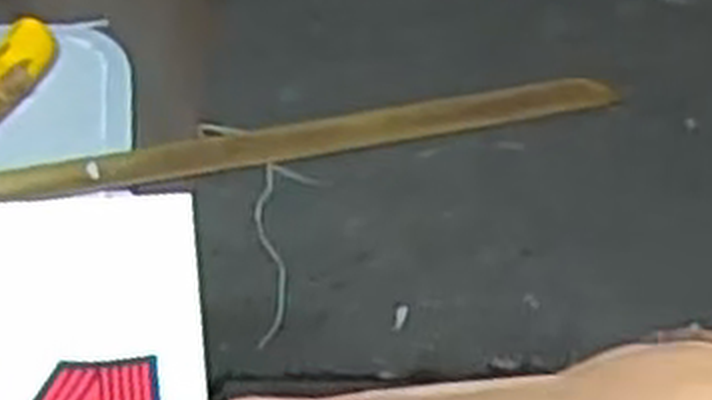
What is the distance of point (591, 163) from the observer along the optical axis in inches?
69.74

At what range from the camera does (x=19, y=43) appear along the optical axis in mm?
841

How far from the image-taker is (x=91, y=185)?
80.1 cm

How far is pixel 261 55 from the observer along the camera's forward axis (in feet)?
5.995

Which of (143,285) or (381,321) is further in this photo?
(381,321)

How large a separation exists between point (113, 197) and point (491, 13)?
130.1 centimetres

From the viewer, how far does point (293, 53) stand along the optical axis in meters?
1.866

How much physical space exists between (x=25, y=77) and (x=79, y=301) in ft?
0.554

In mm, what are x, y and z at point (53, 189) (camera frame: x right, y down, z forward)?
(-178, -7, 799)

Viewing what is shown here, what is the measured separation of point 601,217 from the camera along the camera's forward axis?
1746 millimetres

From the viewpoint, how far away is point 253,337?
1.565 m

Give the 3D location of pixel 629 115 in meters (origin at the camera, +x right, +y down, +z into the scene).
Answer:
(0.357, -0.111, 1.831)

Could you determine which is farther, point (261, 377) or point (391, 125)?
point (261, 377)

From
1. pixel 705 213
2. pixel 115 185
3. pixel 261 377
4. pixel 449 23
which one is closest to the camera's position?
pixel 115 185

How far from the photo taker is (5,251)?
2.495 feet

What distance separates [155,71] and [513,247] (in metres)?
0.493

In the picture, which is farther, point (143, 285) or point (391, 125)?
point (391, 125)

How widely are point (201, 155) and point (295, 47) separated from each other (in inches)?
41.63

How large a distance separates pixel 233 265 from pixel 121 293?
85.1 cm

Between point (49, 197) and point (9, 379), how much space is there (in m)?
0.123

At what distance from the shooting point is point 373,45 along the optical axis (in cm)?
193.0

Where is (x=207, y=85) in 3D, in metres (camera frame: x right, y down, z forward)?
(-0.191, -0.148, 1.757)

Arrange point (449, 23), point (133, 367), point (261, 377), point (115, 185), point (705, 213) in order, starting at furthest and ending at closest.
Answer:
point (449, 23)
point (705, 213)
point (261, 377)
point (115, 185)
point (133, 367)
